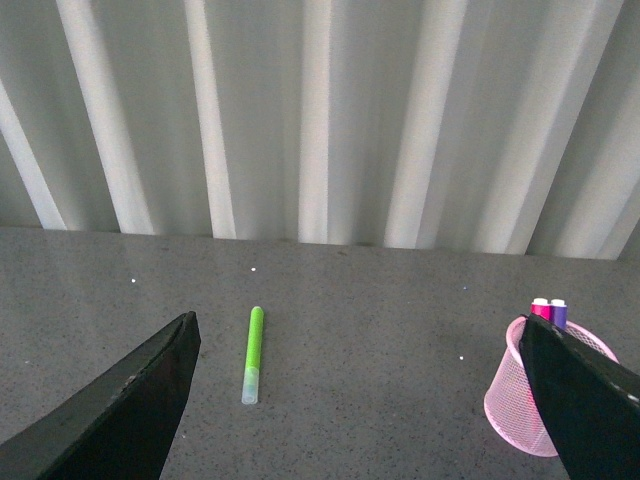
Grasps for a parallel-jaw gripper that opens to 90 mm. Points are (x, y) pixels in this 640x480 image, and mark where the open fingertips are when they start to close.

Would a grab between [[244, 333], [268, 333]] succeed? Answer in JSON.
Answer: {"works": true}

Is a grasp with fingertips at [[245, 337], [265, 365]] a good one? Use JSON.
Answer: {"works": false, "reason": "slips"}

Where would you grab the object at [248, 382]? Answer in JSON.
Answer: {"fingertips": [[238, 350], [271, 350]]}

